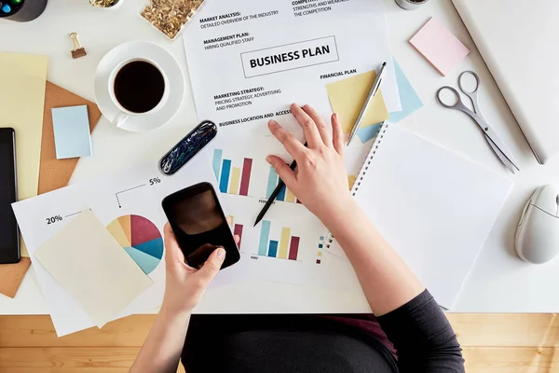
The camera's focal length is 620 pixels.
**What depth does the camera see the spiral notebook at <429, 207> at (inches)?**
36.4in or so.

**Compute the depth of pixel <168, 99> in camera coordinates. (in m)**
Around 0.902m.

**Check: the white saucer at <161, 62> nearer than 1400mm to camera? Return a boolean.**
true

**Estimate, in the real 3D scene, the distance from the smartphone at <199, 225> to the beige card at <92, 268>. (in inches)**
The distance is about 7.2in.

